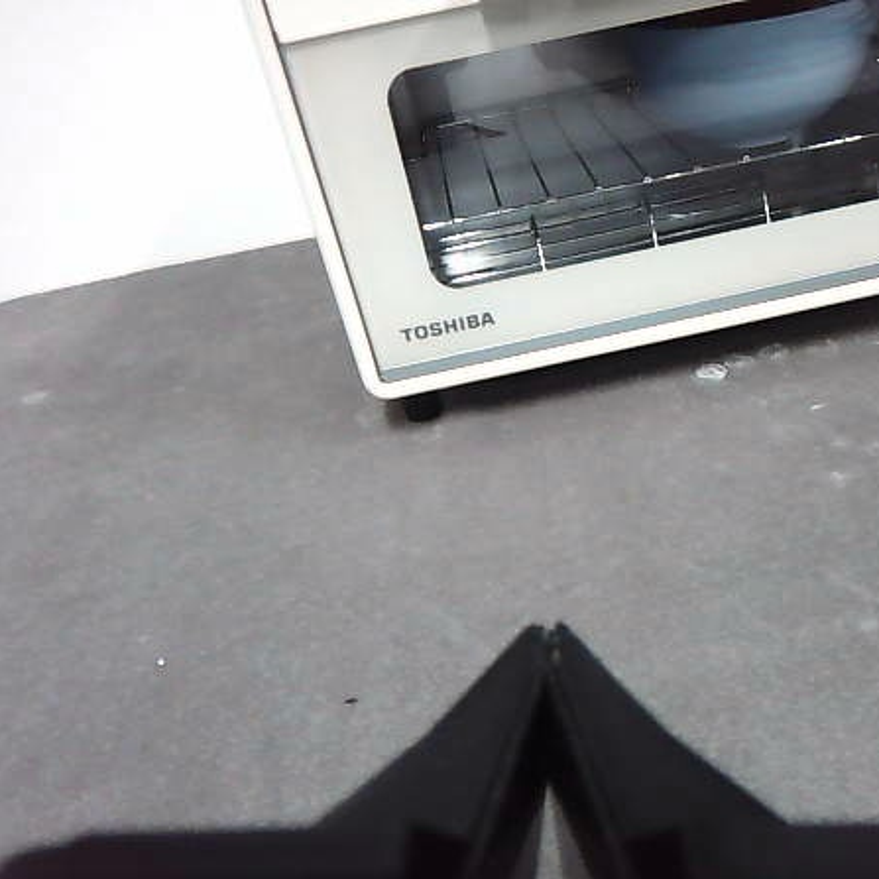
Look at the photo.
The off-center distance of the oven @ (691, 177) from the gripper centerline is 6.1 cm to the right.
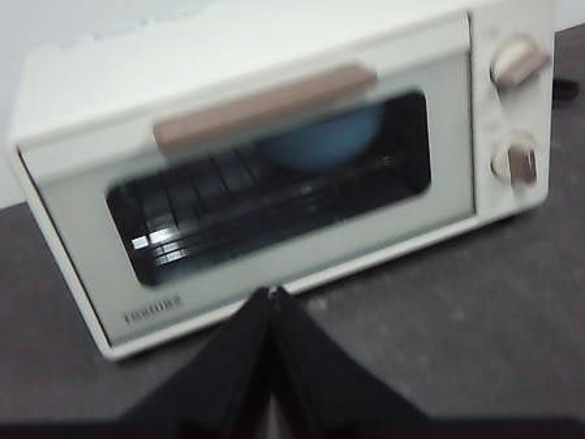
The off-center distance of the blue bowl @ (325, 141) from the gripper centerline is 3.7 cm to the right.
